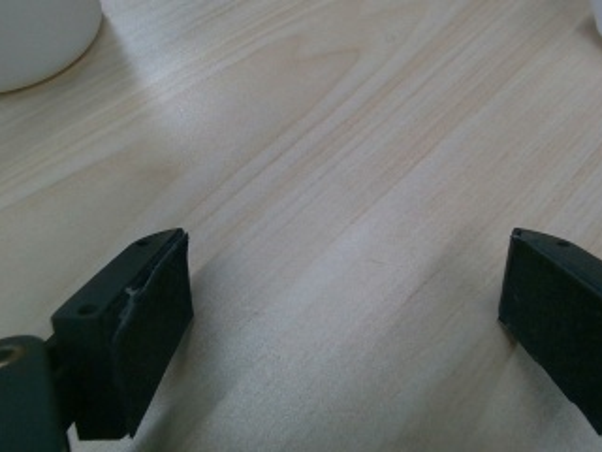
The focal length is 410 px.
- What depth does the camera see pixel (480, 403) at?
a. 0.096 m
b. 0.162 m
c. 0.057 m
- a. 0.096 m
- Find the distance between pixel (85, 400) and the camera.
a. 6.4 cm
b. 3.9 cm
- a. 6.4 cm
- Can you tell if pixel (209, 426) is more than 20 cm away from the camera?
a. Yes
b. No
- b. No
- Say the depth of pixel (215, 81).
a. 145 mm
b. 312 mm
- a. 145 mm
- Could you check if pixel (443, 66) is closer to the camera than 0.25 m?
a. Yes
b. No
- a. Yes
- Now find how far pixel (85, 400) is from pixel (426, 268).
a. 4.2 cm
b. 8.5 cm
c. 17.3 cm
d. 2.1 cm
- b. 8.5 cm
